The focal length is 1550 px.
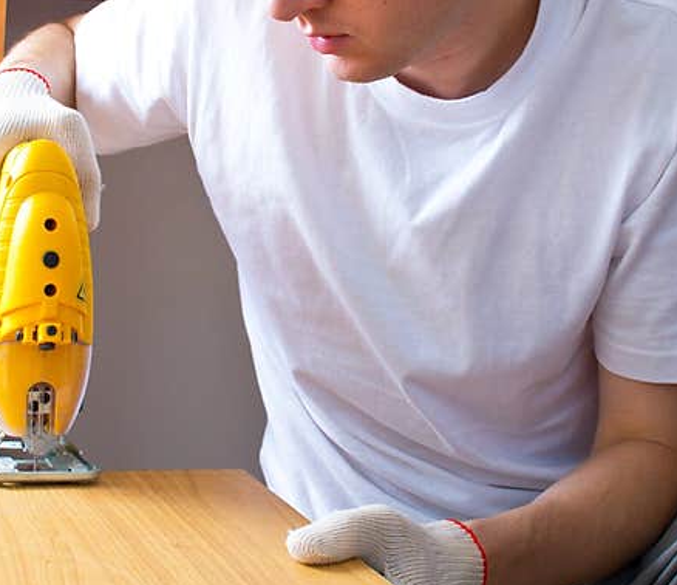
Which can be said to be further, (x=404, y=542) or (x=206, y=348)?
(x=206, y=348)

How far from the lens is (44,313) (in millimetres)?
934

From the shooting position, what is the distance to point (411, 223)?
1.21m

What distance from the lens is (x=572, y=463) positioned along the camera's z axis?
50.9 inches

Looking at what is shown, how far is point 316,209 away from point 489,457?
0.24 metres

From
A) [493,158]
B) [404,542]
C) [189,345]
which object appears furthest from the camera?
[189,345]

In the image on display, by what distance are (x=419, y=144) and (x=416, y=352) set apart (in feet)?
0.54

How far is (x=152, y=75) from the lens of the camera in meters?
1.31

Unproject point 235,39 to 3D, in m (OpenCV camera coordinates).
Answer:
(-0.08, -0.21, 1.27)

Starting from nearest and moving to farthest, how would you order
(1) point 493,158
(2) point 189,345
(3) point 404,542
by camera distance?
(3) point 404,542 < (1) point 493,158 < (2) point 189,345

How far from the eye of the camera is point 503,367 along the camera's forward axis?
1.22 m

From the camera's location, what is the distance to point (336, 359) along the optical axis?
1.26m

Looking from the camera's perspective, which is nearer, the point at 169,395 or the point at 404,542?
the point at 404,542

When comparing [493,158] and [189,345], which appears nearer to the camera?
[493,158]

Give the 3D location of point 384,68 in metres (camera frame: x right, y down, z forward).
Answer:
(0.03, -0.16, 1.12)

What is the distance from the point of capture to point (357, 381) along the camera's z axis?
4.13 ft

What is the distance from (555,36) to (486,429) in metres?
0.32

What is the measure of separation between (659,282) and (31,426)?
50 centimetres

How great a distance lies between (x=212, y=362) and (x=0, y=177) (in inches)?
40.5

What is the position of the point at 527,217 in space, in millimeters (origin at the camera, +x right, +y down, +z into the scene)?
(148, -59, 1210)

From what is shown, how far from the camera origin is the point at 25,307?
93 centimetres

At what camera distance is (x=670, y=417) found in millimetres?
1201

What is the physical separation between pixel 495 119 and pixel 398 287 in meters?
0.15
